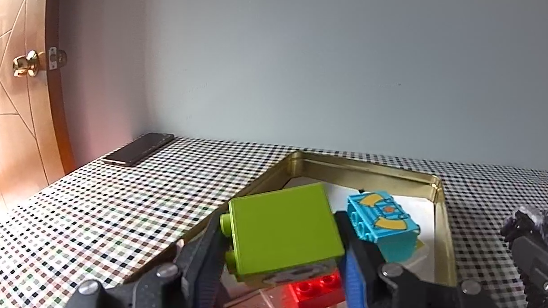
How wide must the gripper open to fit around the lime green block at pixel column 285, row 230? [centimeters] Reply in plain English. Best guess: 4.3 cm.
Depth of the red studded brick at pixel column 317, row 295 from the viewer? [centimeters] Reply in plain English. Somewhere near 15.1 cm.
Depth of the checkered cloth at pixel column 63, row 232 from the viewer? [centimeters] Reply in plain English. 23.2 cm or so.
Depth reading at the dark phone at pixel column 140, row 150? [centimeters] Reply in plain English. Around 46.1 cm.
